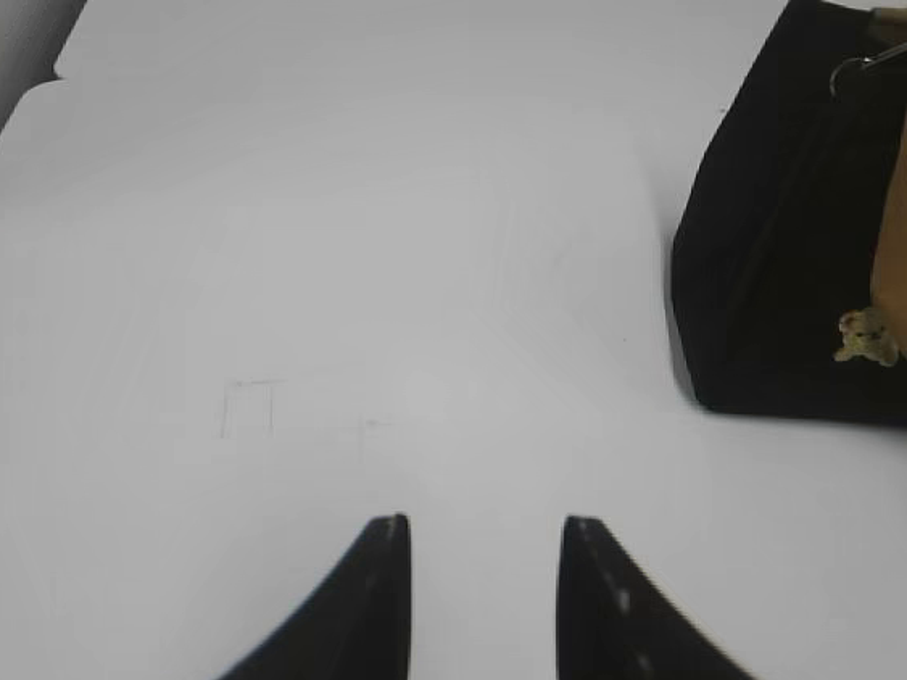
| fingertips → the black bag @ (791, 242) (m) | 0.222 |
